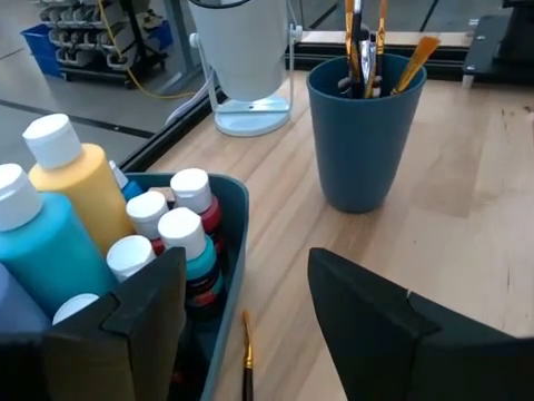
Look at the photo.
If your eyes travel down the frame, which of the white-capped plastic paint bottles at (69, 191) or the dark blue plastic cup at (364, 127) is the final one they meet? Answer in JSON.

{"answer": "the white-capped plastic paint bottles"}

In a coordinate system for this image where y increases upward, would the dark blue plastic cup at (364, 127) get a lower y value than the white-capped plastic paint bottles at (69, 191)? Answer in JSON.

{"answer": "no"}

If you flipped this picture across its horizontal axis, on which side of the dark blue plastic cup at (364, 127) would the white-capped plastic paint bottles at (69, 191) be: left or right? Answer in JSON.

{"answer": "left"}

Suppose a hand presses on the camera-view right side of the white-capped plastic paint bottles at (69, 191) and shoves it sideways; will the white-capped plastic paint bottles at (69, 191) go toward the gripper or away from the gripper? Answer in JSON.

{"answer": "away from the gripper"}

